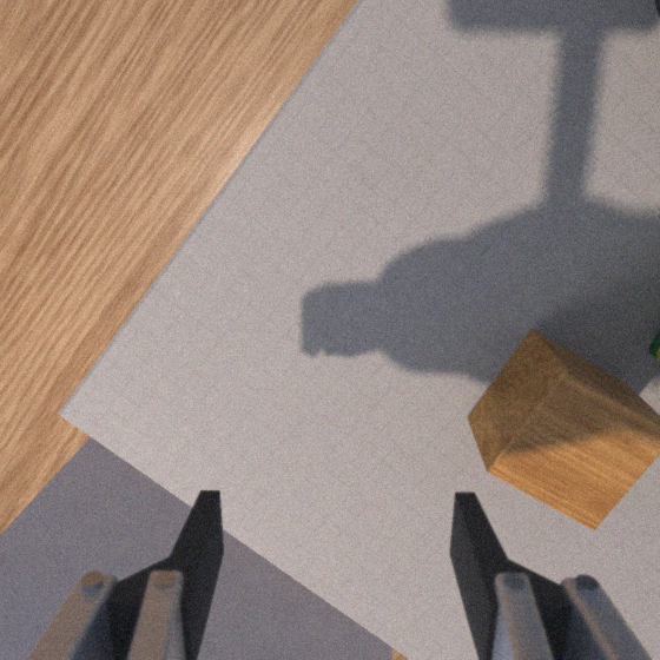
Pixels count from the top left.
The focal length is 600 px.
Operator: Relative to my gripper, is the cube at [565, 430] on the left or the right?
Robot: Right.
Operator: Calculate the gripper-frame translation, excluding approach, that aligns the gripper with the spot at pixel [328, 265].
Robot: Left by 0.1in, up by 1.6in.
Operator: Should the jaws be shifted right to match up with the spot at pixel [380, 310]? (yes/no)
Robot: Yes.
Operator: Suppose you drive the end effector forward by 4in. Would you still come up short of the cube at [565, 430]? (yes/no)
Robot: No.
Operator: Sideways, where's the spot at pixel [533, 90] compared to the fingertips?
Robot: Right by 3.0in.
Operator: How far ahead of the fingertips, in the direction they point, is the spot at pixel [380, 310]?
Robot: 4.6in.
Operator: How far ahead along the tool axis is the spot at pixel [328, 265] from the TCP?
Robot: 4.7in.
